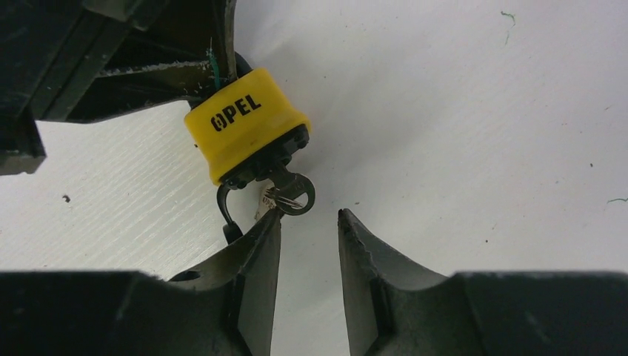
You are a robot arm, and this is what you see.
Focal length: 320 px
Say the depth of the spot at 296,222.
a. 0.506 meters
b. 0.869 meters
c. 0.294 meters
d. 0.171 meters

d.

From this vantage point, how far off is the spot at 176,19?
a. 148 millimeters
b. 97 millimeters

b.

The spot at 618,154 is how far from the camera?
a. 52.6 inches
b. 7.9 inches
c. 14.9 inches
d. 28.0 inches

b.

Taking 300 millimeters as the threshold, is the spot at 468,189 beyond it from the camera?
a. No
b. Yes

a.

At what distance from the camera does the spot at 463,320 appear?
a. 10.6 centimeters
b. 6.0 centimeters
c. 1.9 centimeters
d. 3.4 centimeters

d.

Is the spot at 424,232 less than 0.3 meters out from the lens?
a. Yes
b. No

a.

